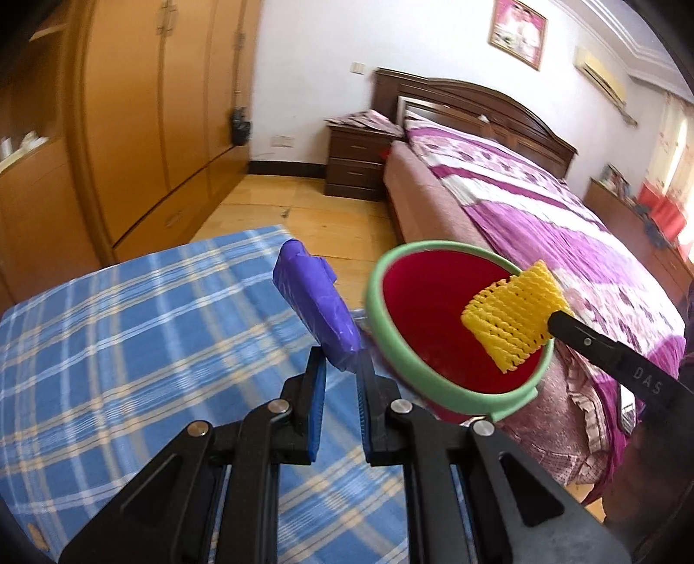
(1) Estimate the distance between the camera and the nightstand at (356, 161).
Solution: 1649 mm
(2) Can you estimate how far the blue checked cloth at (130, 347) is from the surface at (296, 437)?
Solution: 243 mm
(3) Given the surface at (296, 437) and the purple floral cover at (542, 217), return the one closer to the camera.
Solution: The surface at (296, 437)
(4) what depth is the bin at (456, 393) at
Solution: 203 mm
